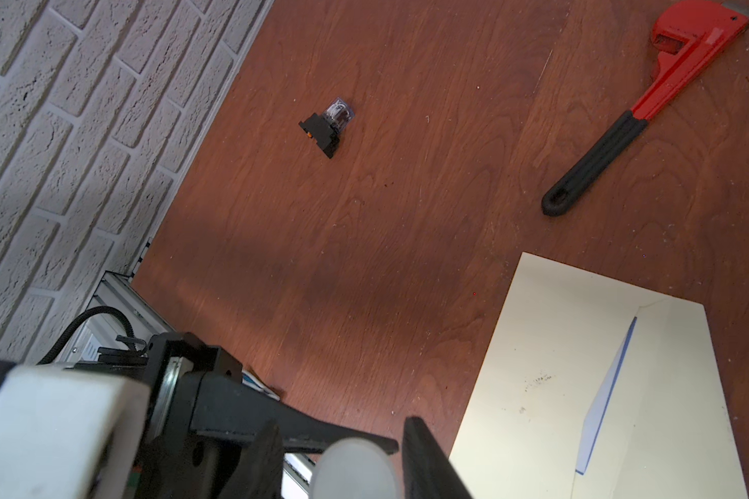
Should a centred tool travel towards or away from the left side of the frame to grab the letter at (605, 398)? away from
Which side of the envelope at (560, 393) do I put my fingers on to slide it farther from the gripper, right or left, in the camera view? left
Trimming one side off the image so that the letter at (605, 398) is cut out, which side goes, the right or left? right
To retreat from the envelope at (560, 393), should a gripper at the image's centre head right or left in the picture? left
